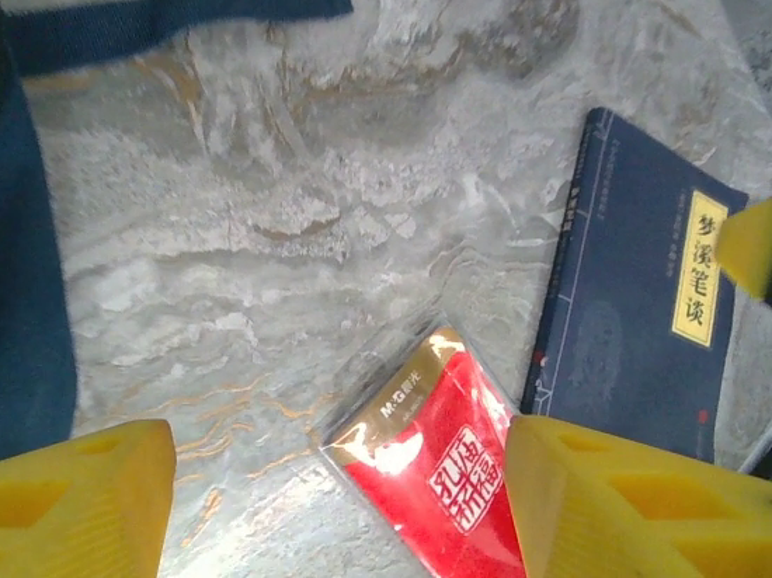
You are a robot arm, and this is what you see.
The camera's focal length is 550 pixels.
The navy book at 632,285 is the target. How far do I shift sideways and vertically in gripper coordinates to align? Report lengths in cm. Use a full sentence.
The gripper should go 17 centimetres to the right and 8 centimetres down.
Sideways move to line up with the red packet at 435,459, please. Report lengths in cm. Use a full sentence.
The sideways correction needed to align the end effector with the red packet at 435,459 is 4 centimetres to the right.
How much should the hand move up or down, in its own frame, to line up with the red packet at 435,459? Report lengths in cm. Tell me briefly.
Move 12 centimetres down.
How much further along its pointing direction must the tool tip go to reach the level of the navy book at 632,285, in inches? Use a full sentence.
The along-axis distance from the fingertips to the navy book at 632,285 works out to 8 inches.
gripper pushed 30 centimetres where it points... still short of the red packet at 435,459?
nope
